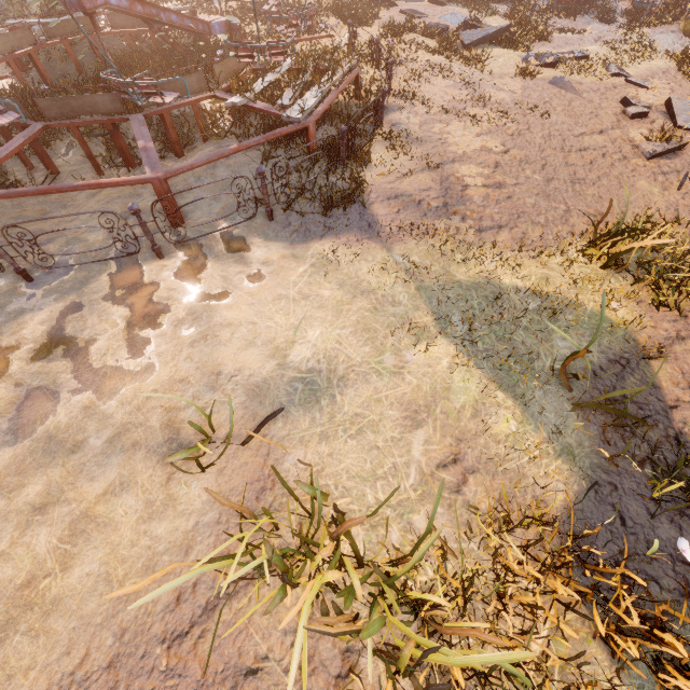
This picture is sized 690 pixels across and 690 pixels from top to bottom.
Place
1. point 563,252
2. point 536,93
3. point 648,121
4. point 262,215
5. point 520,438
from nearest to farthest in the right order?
point 520,438
point 563,252
point 262,215
point 648,121
point 536,93

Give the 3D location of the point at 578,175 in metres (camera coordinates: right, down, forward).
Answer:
(4.97, -3.62, 7.35)

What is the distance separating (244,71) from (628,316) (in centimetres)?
966

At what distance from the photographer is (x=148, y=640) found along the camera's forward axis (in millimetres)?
2803

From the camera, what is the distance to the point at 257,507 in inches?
133

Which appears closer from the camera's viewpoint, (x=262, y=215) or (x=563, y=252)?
(x=563, y=252)

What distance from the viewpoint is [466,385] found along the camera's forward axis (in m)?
4.14

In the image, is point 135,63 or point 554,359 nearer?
point 554,359

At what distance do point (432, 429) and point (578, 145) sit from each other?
26.4ft

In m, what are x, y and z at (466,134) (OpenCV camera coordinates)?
(2.71, -4.72, 7.72)

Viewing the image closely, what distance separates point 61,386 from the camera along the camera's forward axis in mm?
4367

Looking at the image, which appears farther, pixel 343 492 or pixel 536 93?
pixel 536 93

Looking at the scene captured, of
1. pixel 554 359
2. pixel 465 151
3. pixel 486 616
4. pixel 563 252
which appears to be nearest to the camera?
pixel 486 616

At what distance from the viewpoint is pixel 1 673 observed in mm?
2738

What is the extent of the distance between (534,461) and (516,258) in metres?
3.34

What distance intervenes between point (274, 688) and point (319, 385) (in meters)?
2.63

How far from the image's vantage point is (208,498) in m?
3.44

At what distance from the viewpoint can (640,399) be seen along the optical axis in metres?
4.02

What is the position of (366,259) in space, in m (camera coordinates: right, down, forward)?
(0.33, -1.33, 5.37)

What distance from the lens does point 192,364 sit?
4387 millimetres

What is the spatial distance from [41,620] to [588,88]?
51.3 feet

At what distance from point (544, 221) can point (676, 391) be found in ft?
11.3

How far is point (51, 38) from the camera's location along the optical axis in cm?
997
